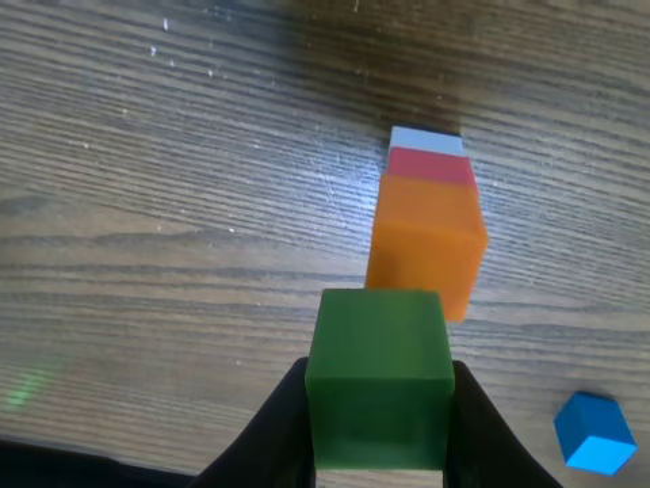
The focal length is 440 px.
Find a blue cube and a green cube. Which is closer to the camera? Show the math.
Blue cube: at (597, 442), depth ≈ 21.2 cm
Green cube: at (381, 373), depth ≈ 7.6 cm
Compare the depths: 7.6 < 21.2
Closer: green cube
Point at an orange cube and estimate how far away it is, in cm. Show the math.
Pixel: (428, 244)
Edges: (372, 241), (482, 255)
Span in the image = √((482 - 372)² + (255 - 241)²) = 111 px
True span ≈ 2.6 cm
Depth = focal length × true span / span in the image = 440 × 2.6 / 111 = 10.3 cm
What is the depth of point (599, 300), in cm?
19.9
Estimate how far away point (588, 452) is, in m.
0.21
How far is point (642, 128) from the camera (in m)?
0.16
